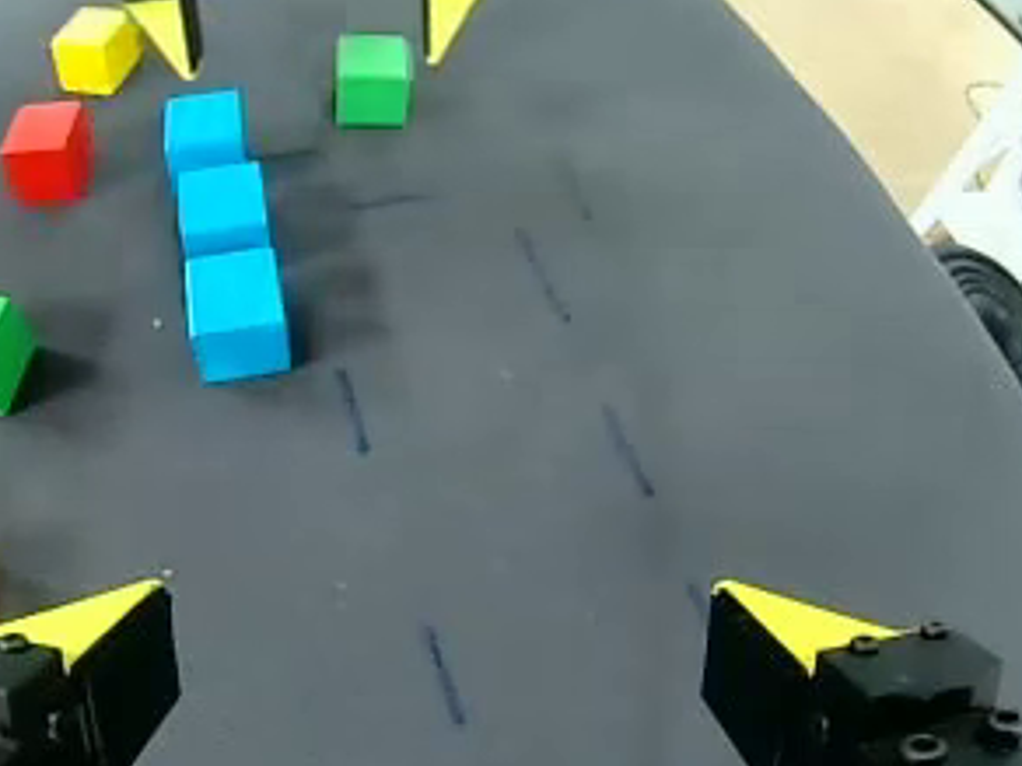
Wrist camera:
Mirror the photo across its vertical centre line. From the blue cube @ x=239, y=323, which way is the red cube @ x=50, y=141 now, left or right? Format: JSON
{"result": "right"}
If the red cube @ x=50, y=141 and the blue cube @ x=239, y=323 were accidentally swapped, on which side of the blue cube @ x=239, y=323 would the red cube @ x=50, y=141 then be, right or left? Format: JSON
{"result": "right"}
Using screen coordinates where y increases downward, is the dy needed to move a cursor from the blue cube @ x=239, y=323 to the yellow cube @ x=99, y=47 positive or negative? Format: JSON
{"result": "negative"}
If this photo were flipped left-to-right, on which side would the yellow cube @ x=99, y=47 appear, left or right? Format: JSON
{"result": "right"}
